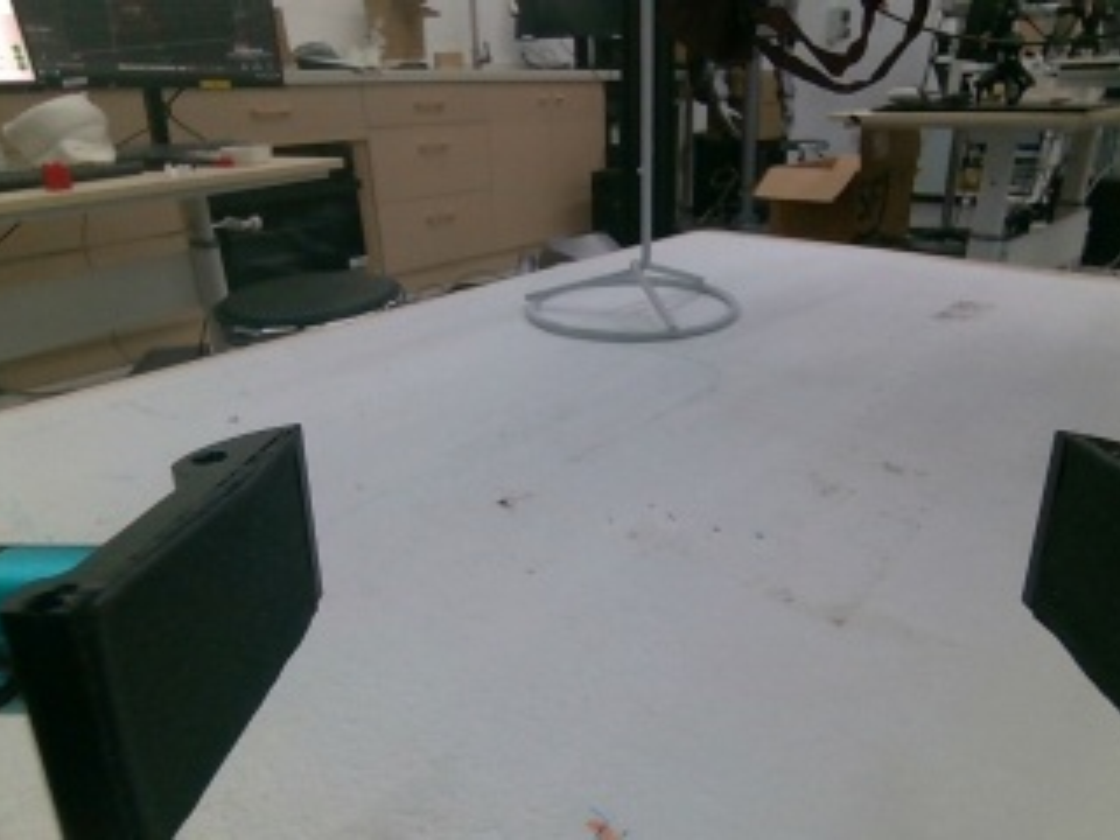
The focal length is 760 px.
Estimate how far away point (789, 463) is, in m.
0.292
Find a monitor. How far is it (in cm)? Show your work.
Pixel: (103, 43)
Edge pixels: (29, 43), (274, 43)
Size in pixels = 274 - 29 = 245 px
Real size ≈ 51.2 cm
Distance from the camera = focal length × real size / size in pixels = 760 × 51.2 / 245 = 158.8 cm
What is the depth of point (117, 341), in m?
2.250
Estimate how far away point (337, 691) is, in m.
0.185
